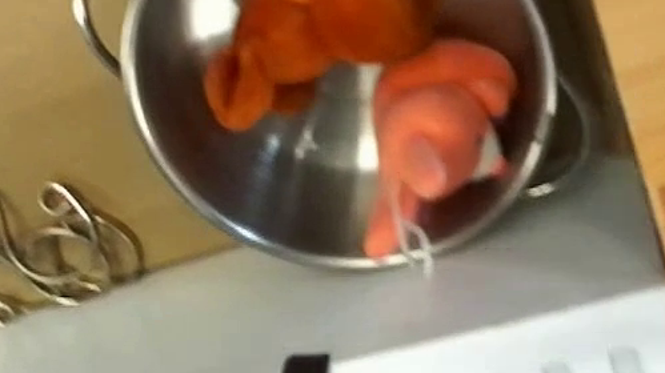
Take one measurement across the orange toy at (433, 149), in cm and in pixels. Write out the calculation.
Physical span ~ 3.7 cm
Endpoints: (378, 146), (500, 154)
Apparent span = sqrt((500 - 378)**2 + (154 - 146)**2) = 122 px
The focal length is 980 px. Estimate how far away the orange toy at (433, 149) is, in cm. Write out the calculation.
Depth = focal length * physical span / apparent span = 980 * 3.7 / 122 = 29.7 cm
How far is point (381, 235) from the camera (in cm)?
30.1
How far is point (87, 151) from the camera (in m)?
0.353
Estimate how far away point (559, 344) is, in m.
0.261
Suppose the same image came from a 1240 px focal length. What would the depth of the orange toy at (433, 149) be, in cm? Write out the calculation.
Depth = focal length * physical span / apparent span = 1240 * 3.7 / 122 = 37.6 cm
